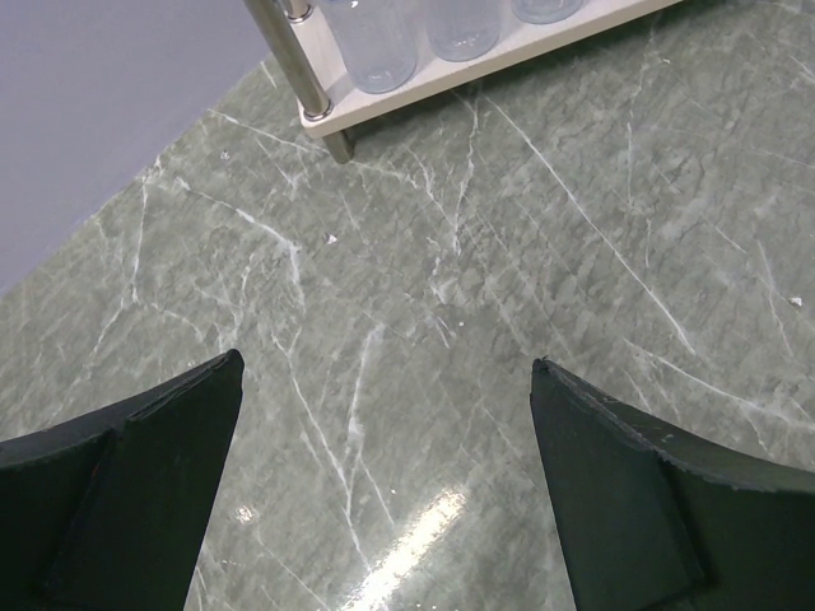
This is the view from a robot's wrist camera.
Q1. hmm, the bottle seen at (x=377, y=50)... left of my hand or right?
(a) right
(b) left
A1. b

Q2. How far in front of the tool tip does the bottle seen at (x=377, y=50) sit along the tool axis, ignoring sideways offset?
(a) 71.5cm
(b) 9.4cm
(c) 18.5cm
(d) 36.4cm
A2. d

